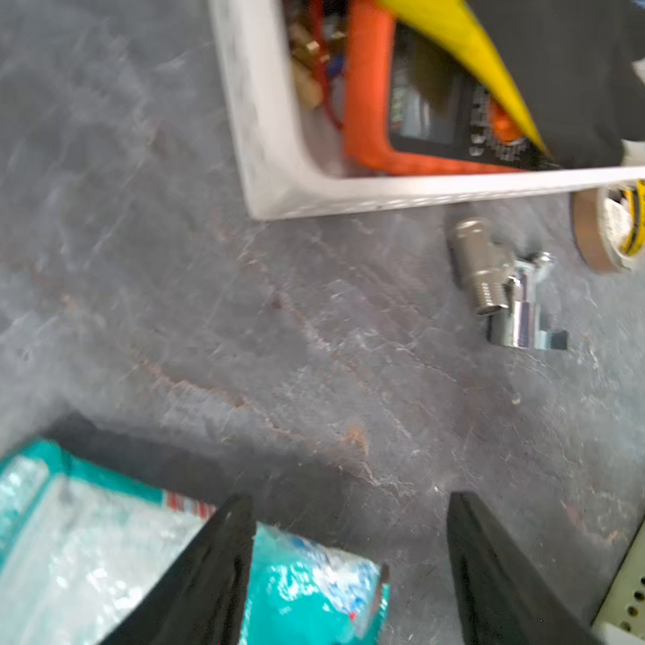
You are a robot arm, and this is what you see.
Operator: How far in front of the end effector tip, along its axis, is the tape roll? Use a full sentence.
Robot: The along-axis distance from the fingertips to the tape roll works out to 9.7 inches.
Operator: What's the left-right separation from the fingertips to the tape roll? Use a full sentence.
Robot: Seen from the wrist camera, the tape roll is offset from the fingertips by 8.8 inches right.
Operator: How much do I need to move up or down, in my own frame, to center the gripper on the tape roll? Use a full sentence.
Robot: The up/down move of the end effector in its own frame that lines it up with the tape roll is 0.9 inches up.
